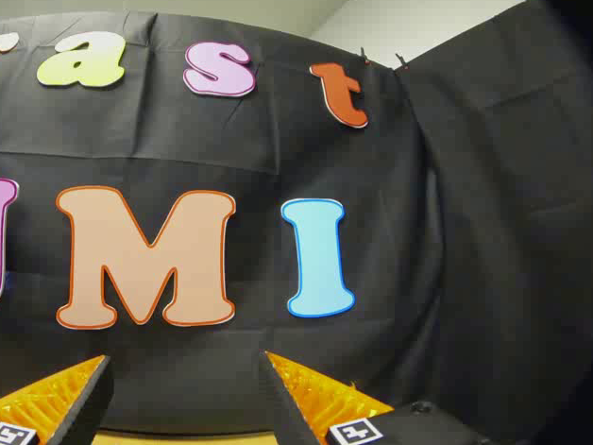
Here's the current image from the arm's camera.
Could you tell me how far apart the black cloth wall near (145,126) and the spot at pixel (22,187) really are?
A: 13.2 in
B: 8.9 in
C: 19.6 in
A: 13.2 in
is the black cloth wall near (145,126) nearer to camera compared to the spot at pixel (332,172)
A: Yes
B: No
A: Yes
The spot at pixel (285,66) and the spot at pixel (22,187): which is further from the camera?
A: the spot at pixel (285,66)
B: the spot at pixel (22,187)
A: the spot at pixel (285,66)
